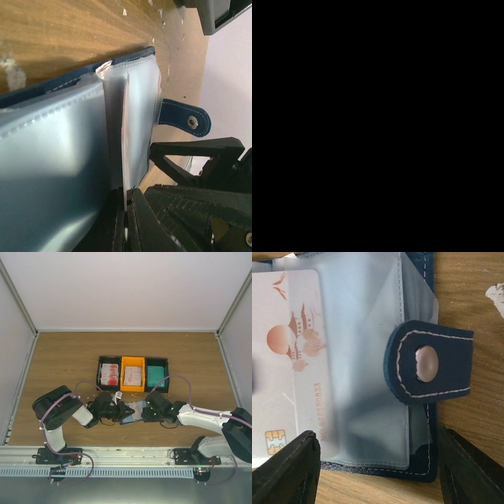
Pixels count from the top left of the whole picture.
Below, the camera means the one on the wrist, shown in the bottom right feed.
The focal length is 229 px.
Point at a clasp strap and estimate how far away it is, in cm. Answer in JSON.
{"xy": [447, 349], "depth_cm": 7.2}
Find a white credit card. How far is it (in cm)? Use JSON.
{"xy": [261, 358], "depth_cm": 10.0}
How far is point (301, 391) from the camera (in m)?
0.10
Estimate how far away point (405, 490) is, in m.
0.10
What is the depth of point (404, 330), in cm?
6.4
